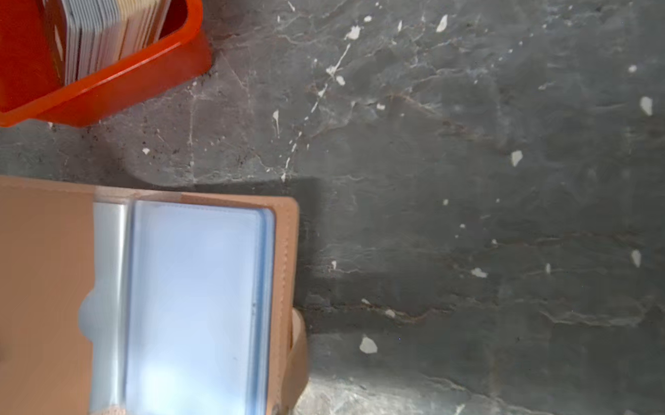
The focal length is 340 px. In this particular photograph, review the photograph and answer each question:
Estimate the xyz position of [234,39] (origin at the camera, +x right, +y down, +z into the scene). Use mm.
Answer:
(-47, -73, 163)

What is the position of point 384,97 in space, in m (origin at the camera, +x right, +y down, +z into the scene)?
(0.021, -0.045, 0.161)

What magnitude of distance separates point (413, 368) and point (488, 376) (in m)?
0.03

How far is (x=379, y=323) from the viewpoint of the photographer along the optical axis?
0.500 feet

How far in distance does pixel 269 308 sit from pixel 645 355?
15.2 centimetres

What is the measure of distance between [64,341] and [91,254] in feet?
0.12

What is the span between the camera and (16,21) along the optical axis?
5.76 inches

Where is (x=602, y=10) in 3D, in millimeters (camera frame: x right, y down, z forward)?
(106, -72, 163)

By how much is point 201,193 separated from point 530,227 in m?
0.14

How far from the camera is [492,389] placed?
150 mm

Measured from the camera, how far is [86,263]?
0.427 feet

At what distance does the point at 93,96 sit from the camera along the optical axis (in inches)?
5.19

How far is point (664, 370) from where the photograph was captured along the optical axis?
151mm

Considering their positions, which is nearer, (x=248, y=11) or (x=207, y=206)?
(x=207, y=206)

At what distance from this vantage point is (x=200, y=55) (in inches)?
5.72

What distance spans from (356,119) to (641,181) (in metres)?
0.12

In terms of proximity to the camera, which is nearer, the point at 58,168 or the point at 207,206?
the point at 207,206

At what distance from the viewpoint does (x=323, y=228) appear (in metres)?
0.16

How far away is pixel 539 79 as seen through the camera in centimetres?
16.1

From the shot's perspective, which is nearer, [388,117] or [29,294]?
[29,294]

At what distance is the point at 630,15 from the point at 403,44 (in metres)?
0.09
